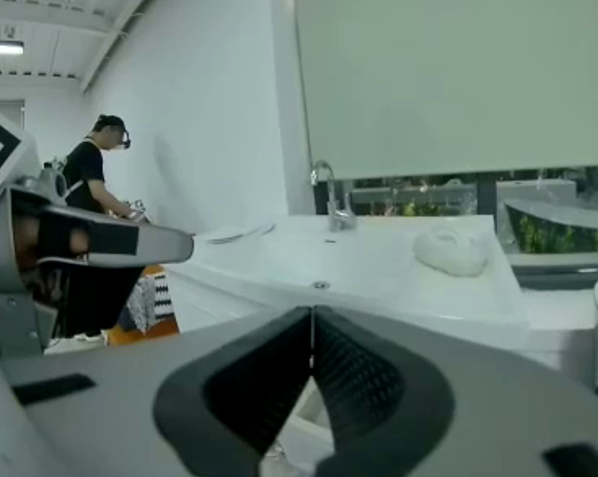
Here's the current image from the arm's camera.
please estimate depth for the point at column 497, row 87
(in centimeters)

58.6 cm

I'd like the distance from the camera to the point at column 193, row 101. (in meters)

1.245 m

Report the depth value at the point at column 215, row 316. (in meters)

0.737 m

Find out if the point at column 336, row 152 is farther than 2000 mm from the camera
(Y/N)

N

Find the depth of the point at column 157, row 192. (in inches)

69.5 in

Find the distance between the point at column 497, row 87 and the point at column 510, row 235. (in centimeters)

112.0 cm

